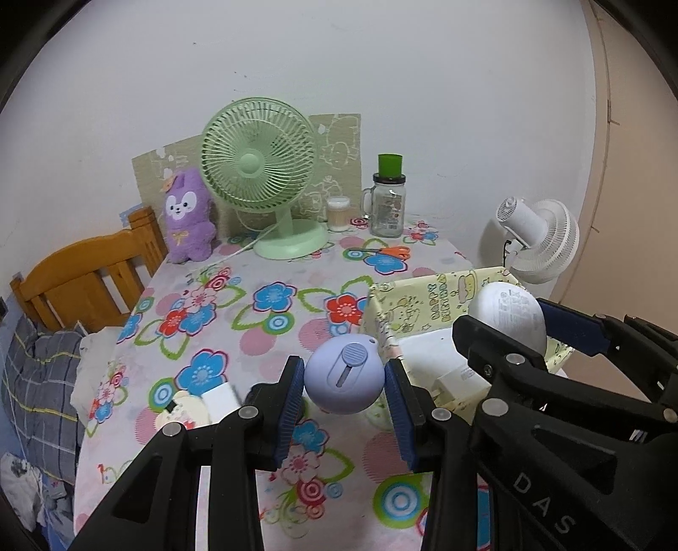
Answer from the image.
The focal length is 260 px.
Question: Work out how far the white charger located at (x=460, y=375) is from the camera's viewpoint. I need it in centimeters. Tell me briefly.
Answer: The camera is 25.1 centimetres from the white charger located at (x=460, y=375).

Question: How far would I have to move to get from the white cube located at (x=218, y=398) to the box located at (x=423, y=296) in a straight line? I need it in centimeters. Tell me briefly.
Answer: Just about 26.0 centimetres.

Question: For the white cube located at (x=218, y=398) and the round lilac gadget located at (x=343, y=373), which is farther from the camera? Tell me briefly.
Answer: The white cube is the more distant one.

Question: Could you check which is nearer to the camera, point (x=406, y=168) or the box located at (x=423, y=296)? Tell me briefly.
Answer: It looks like the box located at (x=423, y=296) is nearer.

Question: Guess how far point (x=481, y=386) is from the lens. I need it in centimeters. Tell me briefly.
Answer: It's 23.8 centimetres away.

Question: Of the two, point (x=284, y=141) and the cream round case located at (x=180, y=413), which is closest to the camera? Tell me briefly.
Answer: The cream round case located at (x=180, y=413) is nearer.

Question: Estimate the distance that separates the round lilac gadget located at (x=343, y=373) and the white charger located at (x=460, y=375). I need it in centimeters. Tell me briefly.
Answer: They're about 19.5 centimetres apart.

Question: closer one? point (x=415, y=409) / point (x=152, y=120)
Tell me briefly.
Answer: Point (x=415, y=409) sits closer.

